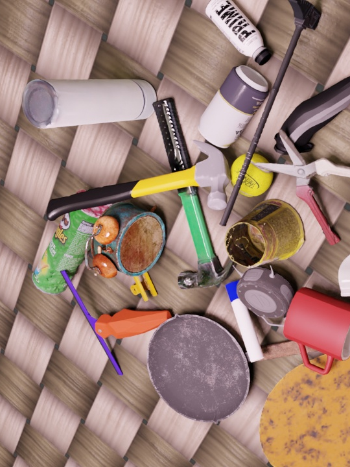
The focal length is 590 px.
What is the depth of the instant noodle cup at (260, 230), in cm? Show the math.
Edges: (226, 236), (305, 236)
True span across the view ≈ 12.0 cm
Apparent span = 305 - 226 = 79 px
Distance = focal length · true span / apparent span = 590 · 12.0 / 79 = 89.6 cm
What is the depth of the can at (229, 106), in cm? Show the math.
Edges: (256, 71), (209, 143)
True span across the view ≈ 12.9 cm
Apparent span = √((256 - 209)² + (143 - 71)²) = 86 px
Distance = focal length · true span / apparent span = 590 · 12.9 / 86 = 88.5 cm
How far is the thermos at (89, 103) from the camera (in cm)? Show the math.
Edges: (22, 100), (156, 100)
True span across the view ≈ 20.3 cm
Apparent span = 156 - 22 = 134 px
Distance = focal length · true span / apparent span = 590 · 20.3 / 134 = 89.4 cm
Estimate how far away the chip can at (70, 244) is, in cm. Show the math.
Edges: (86, 208), (46, 293)
True span across the view ≈ 17.6 cm
Apparent span = √((86 - 46)² + (293 - 208)²) = 94 px
Distance = focal length · true span / apparent span = 590 · 17.6 / 94 = 110.5 cm
